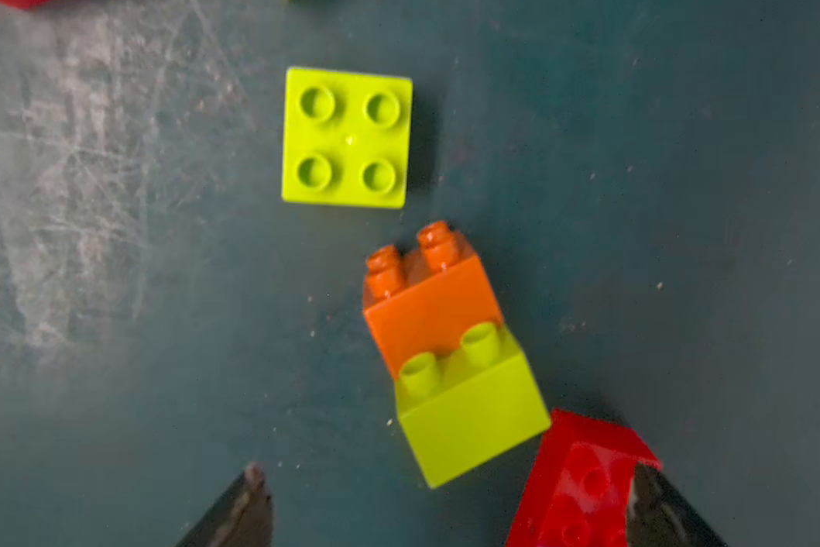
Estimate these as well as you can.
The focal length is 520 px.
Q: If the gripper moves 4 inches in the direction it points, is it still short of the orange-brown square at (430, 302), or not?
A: Nope
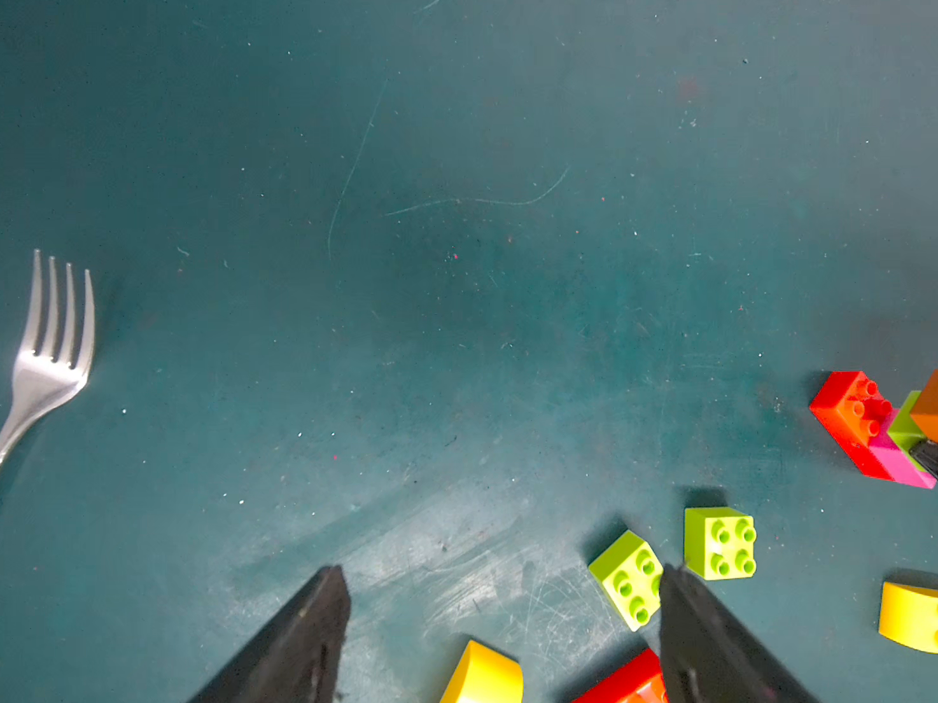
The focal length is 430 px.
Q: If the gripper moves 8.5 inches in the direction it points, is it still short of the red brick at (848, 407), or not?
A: Nope
